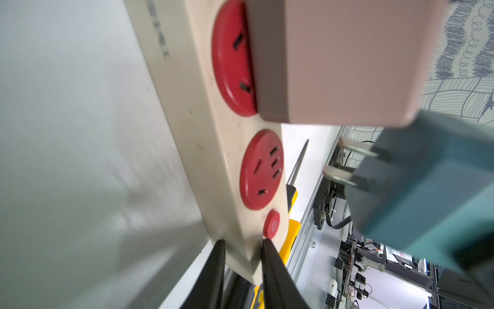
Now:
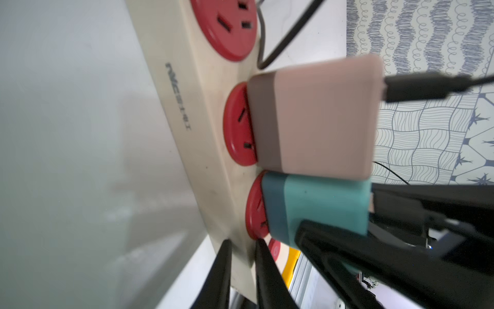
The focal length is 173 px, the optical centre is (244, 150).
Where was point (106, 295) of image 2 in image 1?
[60, 260]
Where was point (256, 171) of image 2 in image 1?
[256, 126]
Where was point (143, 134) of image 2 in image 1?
[104, 56]
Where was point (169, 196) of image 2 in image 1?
[145, 148]
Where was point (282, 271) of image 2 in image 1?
[280, 249]
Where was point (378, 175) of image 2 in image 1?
hidden
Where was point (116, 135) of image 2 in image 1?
[59, 45]
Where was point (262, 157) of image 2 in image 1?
[263, 102]
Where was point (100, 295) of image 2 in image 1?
[49, 259]
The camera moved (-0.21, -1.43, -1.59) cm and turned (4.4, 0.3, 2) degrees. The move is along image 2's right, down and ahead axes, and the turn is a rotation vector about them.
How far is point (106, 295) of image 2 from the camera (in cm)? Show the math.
In image 1: (60, 260)
Lens distortion: small, but non-square pixels can throw off triangulation
Depth by eye ≈ 6.3 cm
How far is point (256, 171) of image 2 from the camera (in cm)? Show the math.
In image 1: (256, 126)
Lens distortion: small
Without the rotation = (256, 126) rotated by (-4.4, -0.3, -2) degrees = (254, 139)
Disparity in y = 139 − 171 = -32 px
Pixels from centre = 139 − 150 = -11 px
Depth = (focal length × move down − pixels from centre × move ahead) / disparity = (173 × (-1.43) − (-11) × (-1.59)) / (-32) = (-247.39 − 17.49) / (-32) = -264.88 / (-32) = 8.3 cm
